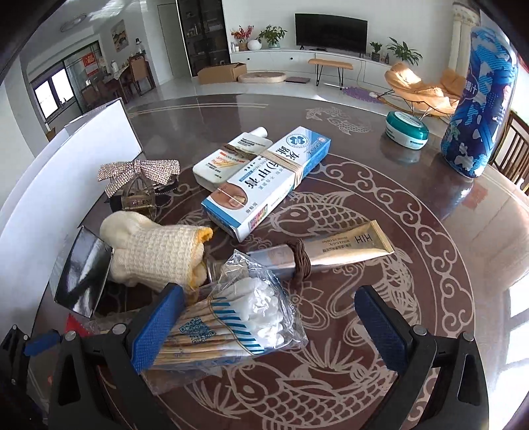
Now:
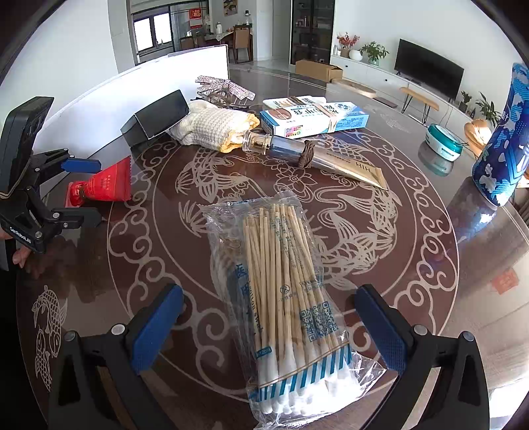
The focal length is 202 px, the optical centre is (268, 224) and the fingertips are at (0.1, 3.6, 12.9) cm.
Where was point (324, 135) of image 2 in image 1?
[291, 196]
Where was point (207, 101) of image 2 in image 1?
[125, 210]
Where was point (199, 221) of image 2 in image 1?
[225, 402]
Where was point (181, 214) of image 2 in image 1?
[197, 399]
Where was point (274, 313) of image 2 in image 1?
out of view
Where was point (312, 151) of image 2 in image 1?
[307, 260]
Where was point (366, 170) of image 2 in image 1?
[368, 240]
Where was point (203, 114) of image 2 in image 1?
[133, 251]
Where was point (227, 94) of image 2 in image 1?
[145, 181]
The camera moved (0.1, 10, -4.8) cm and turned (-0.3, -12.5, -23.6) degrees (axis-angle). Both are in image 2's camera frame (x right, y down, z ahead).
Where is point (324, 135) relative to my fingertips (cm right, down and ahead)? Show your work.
Same point in image 1: (291, 196)
Lens distortion: too large to triangulate
Depth ~ 22.4 cm
Right of the camera ~ 6.8 cm
Down from the camera ~ -10.9 cm
Offset = (right, down, depth) - fingertips = (6.8, -10.9, 22.4) - (0.1, 3.6, 12.9) = (6.7, -14.5, 9.5) cm
Between the fingers? no
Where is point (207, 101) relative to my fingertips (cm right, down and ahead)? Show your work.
Same point in image 1: (125, 210)
Lens distortion: too large to triangulate
Depth ~ 21.7 cm
Right of the camera ~ -8.0 cm
Down from the camera ~ -16.0 cm
Offset = (right, down, depth) - fingertips = (-8.0, -16.0, 21.7) - (0.1, 3.6, 12.9) = (-8.1, -19.6, 8.8) cm
Between the fingers? no
